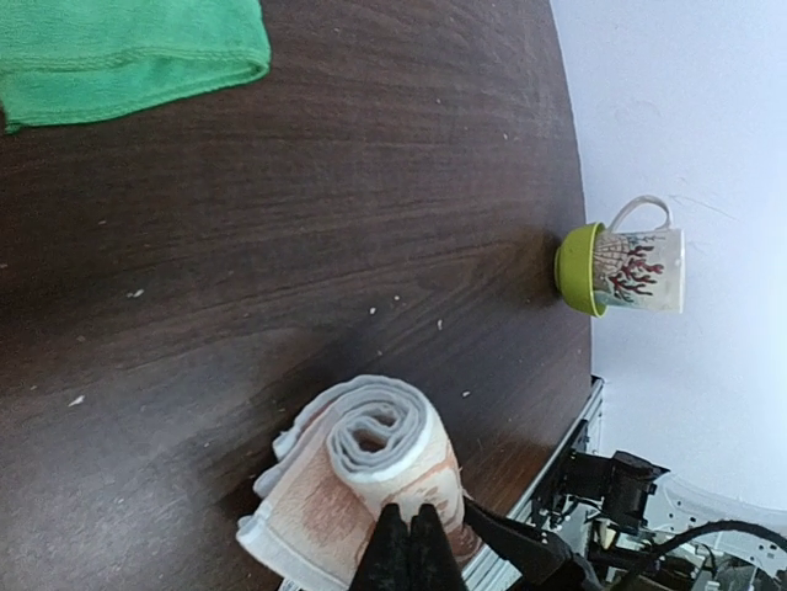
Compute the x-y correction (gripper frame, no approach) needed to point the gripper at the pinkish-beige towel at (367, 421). The in-plane displacement from the gripper axis to the pinkish-beige towel at (367, 421) amounts to 0.018 m to the left and 0.029 m down.
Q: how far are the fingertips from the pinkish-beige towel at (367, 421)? Measured from the fingertips, the pinkish-beige towel is 0.081 m away.
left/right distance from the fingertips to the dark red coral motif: The left/right displacement of the dark red coral motif relative to the tool tip is 0.233 m to the right.
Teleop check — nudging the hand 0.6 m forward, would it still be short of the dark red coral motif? No
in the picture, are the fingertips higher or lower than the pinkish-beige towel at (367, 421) The fingertips are lower in the picture.
